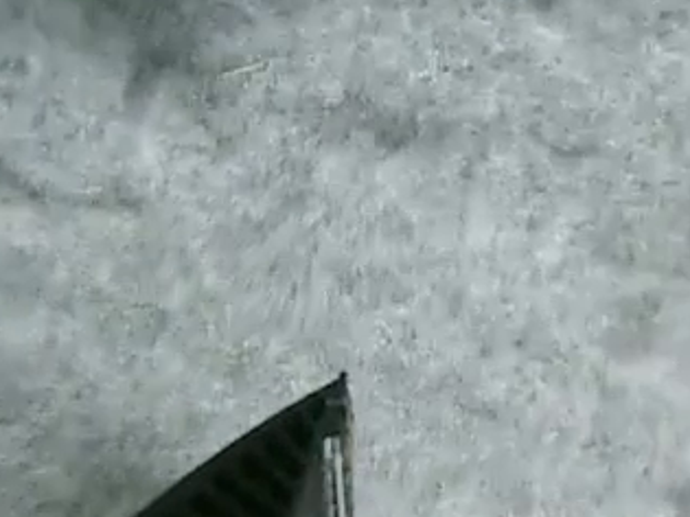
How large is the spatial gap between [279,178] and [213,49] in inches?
0.89

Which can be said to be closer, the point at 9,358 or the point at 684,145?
the point at 684,145

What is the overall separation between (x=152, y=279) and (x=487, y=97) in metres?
0.064

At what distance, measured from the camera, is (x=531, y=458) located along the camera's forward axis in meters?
0.178

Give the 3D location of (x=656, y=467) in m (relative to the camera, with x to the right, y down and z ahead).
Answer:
(0.057, 0.038, 0.177)

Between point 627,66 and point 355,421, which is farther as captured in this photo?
point 355,421

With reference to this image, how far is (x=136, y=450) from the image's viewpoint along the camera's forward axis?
182mm

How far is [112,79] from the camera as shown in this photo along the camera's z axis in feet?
0.513

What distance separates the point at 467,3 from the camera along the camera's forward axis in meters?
0.149

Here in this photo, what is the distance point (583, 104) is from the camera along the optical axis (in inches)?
6.04

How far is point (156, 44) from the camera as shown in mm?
154

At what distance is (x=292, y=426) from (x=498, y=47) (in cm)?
6.7

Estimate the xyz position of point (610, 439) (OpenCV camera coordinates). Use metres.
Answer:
(0.048, 0.033, 0.176)

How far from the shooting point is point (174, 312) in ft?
0.562

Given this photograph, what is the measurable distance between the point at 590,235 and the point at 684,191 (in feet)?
0.054

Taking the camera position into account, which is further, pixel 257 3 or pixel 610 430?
pixel 610 430

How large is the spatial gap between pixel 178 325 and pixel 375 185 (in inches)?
1.68

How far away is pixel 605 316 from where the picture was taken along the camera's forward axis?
0.547 ft

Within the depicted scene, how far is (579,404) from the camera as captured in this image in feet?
0.569

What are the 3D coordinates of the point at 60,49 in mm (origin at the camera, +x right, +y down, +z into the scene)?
(-43, -32, 155)

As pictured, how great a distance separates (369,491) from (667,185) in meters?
0.077
